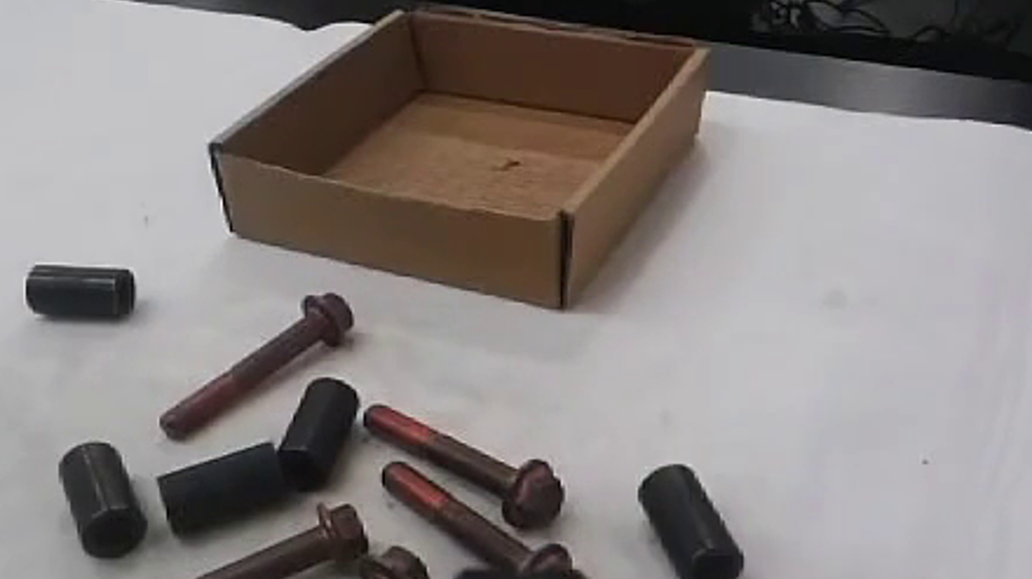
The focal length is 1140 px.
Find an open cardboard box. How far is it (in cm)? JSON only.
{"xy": [470, 151], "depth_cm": 51.5}
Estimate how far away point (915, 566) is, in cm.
31.1
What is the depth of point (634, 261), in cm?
43.9
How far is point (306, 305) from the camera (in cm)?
39.9
